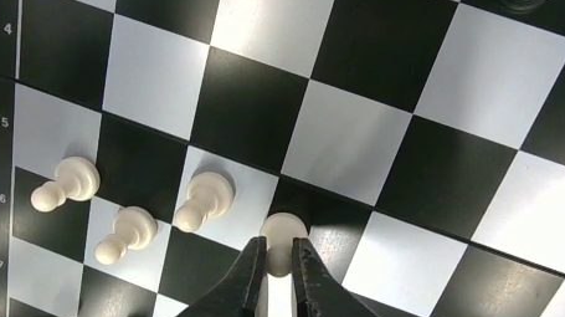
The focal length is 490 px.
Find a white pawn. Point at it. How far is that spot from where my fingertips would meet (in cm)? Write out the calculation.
Where the fingertips would meet: pixel (277, 252), depth ≈ 14.9 cm
White pawn: pixel (77, 180), depth ≈ 16.5 cm
Ahead = object depth − fingertip depth = 16.5 − 14.9 = 1.6 cm
Right of the fingertips ≈ -6.8 cm
Down from the fingertips ≈ -2.2 cm
Distance = √(ahead² + right² + down²) = √(1.6² + (-6.8)² + (-2.2)²) = 7.3 cm
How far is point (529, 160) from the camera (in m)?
0.14
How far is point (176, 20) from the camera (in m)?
0.14
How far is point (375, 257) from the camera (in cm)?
16.1
